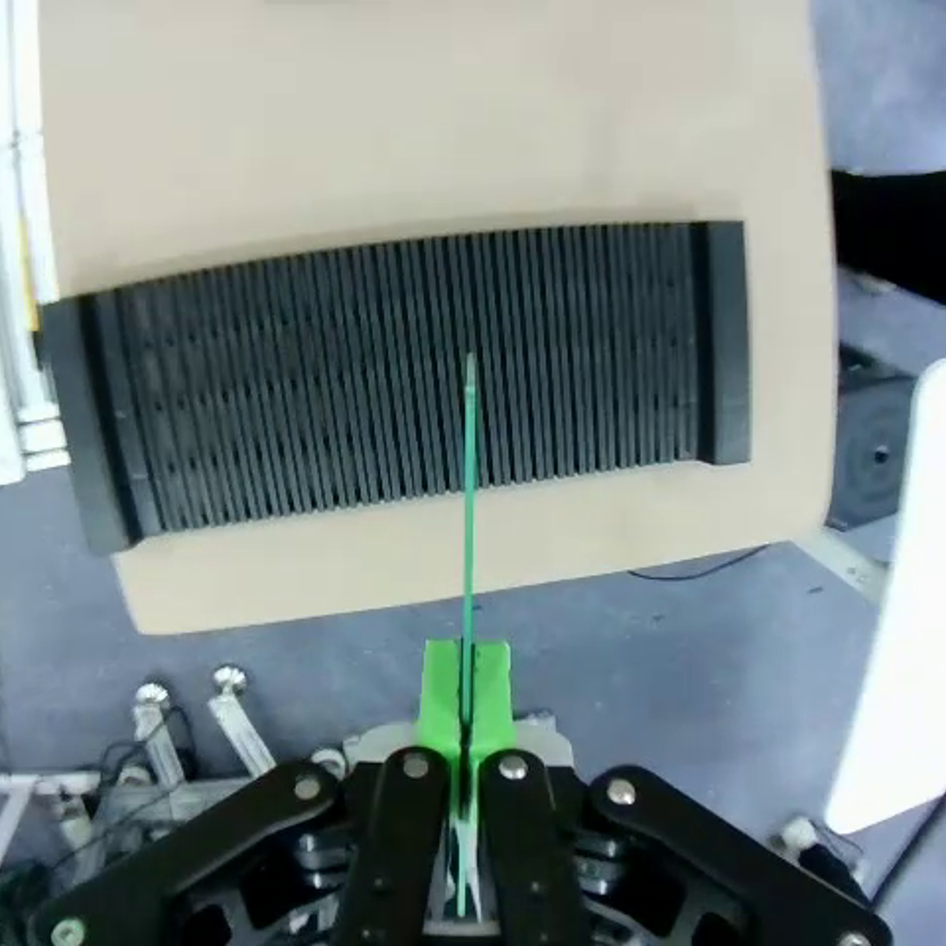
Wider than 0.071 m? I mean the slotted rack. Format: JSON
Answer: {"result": true}
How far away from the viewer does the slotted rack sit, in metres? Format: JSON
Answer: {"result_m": 0.460}
